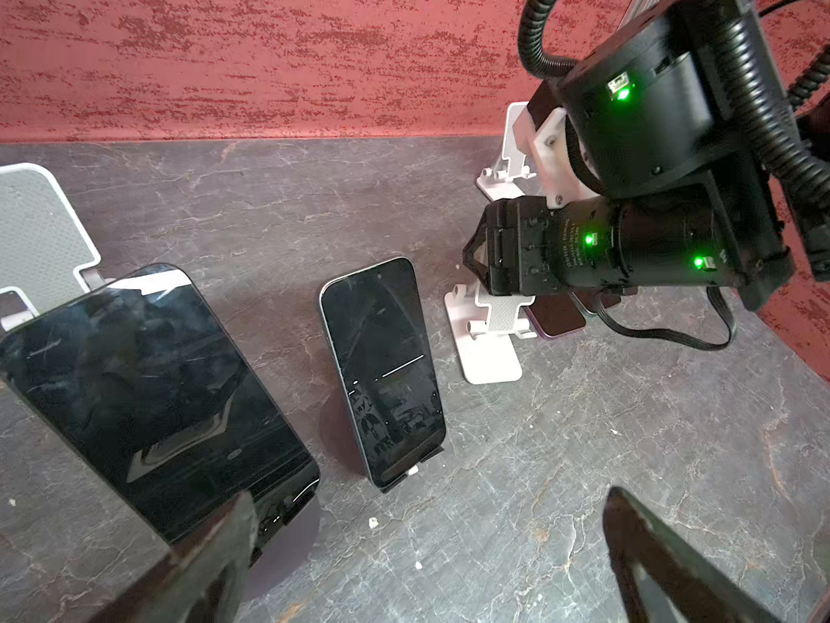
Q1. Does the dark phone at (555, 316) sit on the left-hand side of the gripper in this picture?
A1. Nope.

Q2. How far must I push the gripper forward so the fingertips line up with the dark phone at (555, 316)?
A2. 0.317 metres.

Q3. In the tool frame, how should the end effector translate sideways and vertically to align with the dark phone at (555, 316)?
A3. 0.156 metres to the right, 0.115 metres down.

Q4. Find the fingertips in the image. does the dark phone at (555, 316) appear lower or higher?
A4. Higher.

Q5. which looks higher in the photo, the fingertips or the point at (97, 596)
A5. The fingertips.

